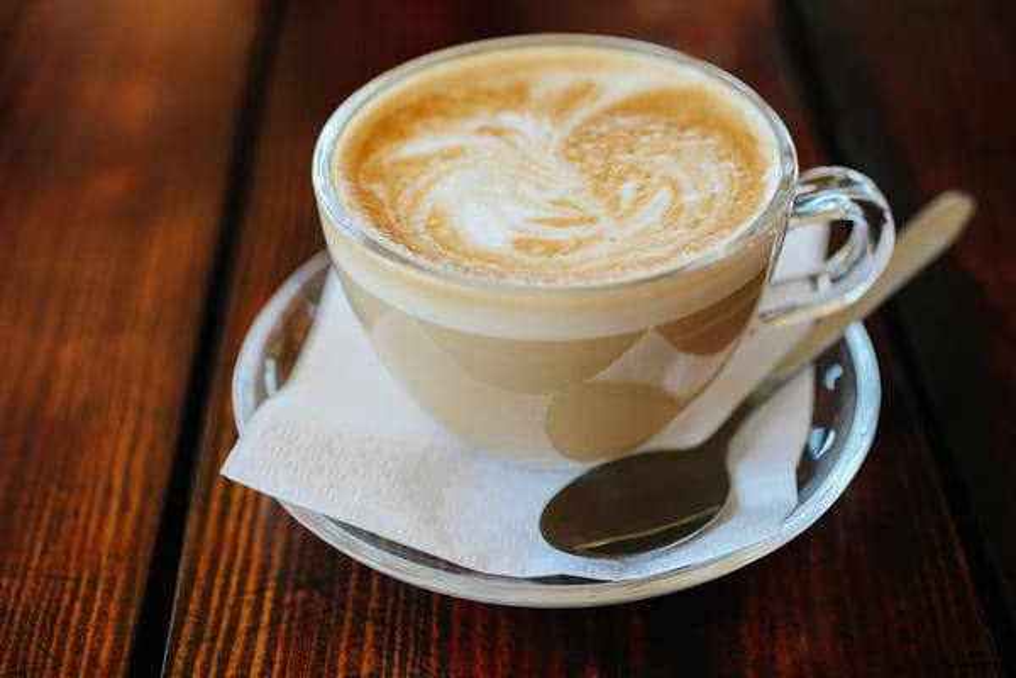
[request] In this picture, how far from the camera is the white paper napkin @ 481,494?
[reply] approx. 37.8 cm
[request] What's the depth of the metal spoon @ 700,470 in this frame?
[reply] approx. 38.0 cm
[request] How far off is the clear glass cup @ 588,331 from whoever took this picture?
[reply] approx. 34.7 cm
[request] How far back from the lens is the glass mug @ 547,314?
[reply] approx. 34.3 cm
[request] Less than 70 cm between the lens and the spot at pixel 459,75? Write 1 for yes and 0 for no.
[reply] 1
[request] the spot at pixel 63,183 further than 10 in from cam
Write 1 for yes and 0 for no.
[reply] 1
